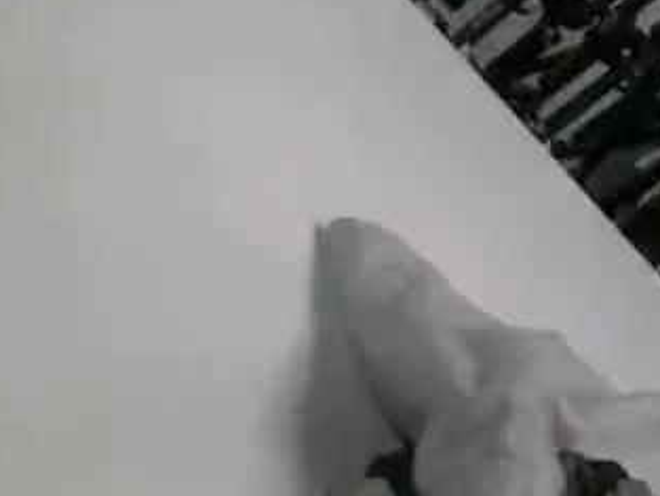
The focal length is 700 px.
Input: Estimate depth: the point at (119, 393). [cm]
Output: 17.1cm
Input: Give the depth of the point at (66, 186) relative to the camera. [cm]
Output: 19.7cm
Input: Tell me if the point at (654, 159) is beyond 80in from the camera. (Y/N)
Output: N
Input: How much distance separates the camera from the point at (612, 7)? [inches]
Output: 36.2in
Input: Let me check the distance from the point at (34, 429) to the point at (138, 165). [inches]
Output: 3.6in
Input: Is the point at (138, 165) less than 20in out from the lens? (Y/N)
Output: Y
